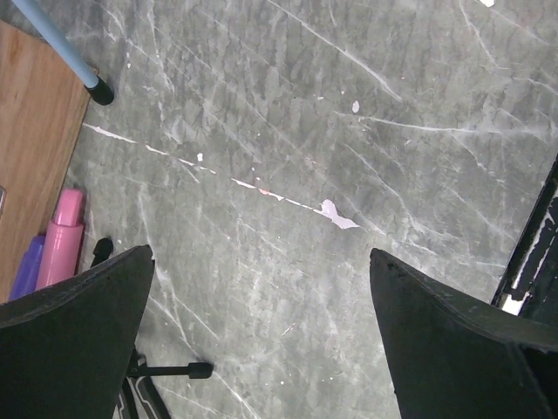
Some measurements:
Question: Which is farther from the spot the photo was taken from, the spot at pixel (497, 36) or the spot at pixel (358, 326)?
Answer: The spot at pixel (358, 326)

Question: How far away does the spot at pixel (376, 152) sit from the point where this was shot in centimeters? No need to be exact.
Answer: 28 centimeters

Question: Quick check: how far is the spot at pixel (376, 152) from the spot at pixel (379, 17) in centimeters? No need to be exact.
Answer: 10 centimeters

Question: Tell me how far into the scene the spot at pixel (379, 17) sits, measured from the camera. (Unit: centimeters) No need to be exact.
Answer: 27 centimeters

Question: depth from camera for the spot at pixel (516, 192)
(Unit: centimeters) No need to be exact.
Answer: 25 centimeters

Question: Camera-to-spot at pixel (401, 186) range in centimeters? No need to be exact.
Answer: 27 centimeters

